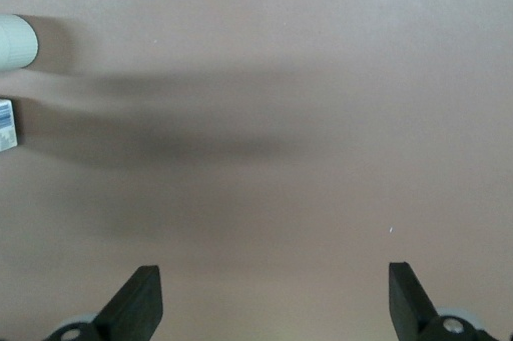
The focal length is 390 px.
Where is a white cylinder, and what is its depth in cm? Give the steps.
Location: (9, 44)
Edges: (8, 14), (8, 69)
Size in the image = 69 - 14 = 55 px
Actual size ≈ 7.6 cm
Distance = focal length × actual size / size in the image = 390 × 7.6 / 55 = 53.9 cm
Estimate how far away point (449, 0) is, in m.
0.49
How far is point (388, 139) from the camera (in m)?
0.55
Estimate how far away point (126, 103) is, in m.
0.56
